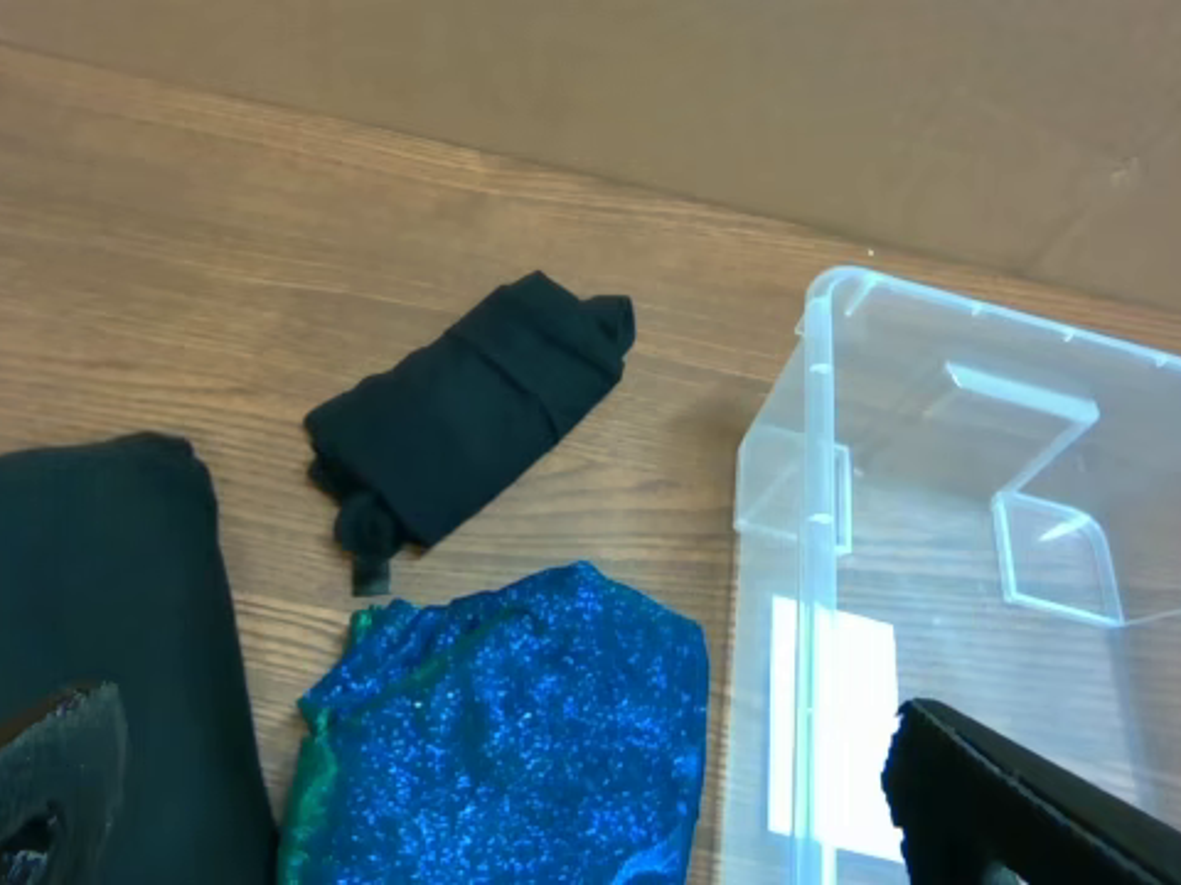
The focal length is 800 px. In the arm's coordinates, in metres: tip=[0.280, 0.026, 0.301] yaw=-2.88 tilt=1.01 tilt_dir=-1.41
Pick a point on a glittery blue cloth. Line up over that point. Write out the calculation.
Glittery blue cloth: pixel (503, 758)
Spot straight below the gripper: (385, 875)
Offset right in the image ≈ 0.041 m
Offset up in the image ≈ 0.040 m
Image right, in the arm's axes = (cos(yaw), sin(yaw)) = (cos(-2.88), sin(-2.88)) = (-0.966, -0.259)
Image up, in the arm's axes = (-sin(yaw), cos(yaw)) = (0.259, -0.966)
Move = offset right × image right + offset up × image up = 0.041 × (-0.966, -0.259) + 0.040 × (0.259, -0.966) = (-0.029, -0.049) m
Goal = tip + move = (0.280, 0.026) + (-0.029, -0.049) = (0.251, -0.023) m
Distance to move = √((-0.029)² + (-0.049)²) = 0.057 m
Lined up to begin with (within 0.02 m)? 0.057 ≥ 0.02, so no
